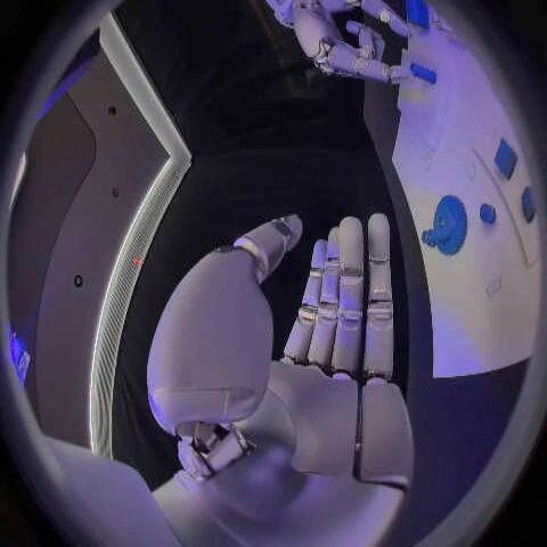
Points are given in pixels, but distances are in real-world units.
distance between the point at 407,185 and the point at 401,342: 26.6 centimeters
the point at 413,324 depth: 22.8 centimeters
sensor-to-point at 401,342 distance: 24.4 centimeters
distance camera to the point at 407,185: 24.3 centimeters
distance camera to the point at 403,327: 25.1 centimeters
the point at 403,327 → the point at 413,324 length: 2.5 centimeters
